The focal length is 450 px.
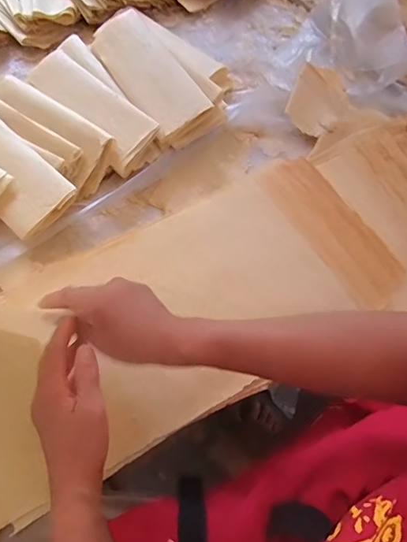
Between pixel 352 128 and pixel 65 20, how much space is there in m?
0.58

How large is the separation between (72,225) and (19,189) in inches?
3.60

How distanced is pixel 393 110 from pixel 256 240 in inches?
14.09

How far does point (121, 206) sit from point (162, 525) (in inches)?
17.09

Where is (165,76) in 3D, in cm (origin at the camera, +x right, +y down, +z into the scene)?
(-6.4, -31.6, 71.6)

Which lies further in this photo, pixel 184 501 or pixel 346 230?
pixel 346 230

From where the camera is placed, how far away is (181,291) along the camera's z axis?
2.040 ft

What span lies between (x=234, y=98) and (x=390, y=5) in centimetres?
31.5

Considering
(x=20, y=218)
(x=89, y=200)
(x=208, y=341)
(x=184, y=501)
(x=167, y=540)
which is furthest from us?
(x=89, y=200)

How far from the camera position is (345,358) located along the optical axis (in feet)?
1.26

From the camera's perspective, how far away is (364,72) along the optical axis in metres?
0.80

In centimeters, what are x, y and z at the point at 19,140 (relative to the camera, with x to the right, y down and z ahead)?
(-28.9, -20.5, 67.5)

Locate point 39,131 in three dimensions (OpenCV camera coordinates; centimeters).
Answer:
(-26.1, -22.0, 68.5)

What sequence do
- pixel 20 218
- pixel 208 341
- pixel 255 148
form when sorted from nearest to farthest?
1. pixel 208 341
2. pixel 20 218
3. pixel 255 148

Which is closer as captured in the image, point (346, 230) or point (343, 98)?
point (346, 230)

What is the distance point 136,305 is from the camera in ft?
1.34

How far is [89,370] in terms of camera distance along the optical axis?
385 mm

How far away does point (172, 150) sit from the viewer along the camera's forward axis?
27.97 inches

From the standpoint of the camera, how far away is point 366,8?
813mm

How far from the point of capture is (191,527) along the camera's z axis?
49.7 centimetres

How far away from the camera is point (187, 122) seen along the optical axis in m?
0.68

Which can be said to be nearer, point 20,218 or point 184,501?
point 184,501

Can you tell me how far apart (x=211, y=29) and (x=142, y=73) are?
0.856 feet
